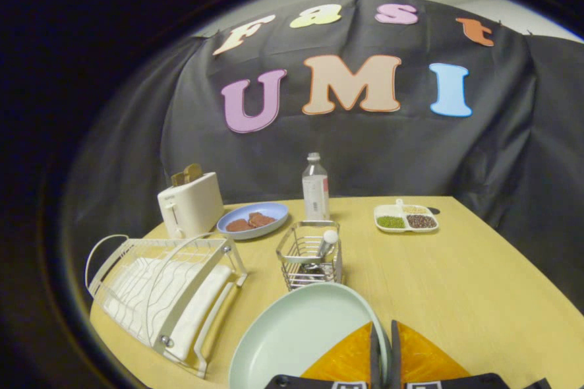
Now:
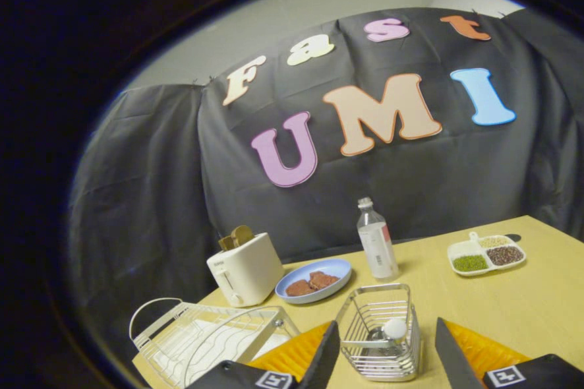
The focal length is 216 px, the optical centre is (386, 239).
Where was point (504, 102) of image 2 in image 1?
[467, 100]
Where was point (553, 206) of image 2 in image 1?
[478, 195]
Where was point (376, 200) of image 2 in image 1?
[322, 156]
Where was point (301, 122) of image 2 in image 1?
[275, 78]
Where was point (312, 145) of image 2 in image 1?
[278, 99]
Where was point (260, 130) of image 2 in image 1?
[235, 79]
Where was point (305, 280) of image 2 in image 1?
[244, 219]
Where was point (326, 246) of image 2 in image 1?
[265, 192]
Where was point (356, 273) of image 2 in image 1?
[292, 217]
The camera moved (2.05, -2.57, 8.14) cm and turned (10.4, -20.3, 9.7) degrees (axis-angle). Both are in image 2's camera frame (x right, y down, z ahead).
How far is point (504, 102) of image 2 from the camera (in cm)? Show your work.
Match in image 1: (467, 100)
Lens distortion: too large to triangulate
Depth: about 54.0 cm
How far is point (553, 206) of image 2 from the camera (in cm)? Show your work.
Match in image 1: (478, 195)
Lens distortion: too large to triangulate
Depth: about 61.8 cm
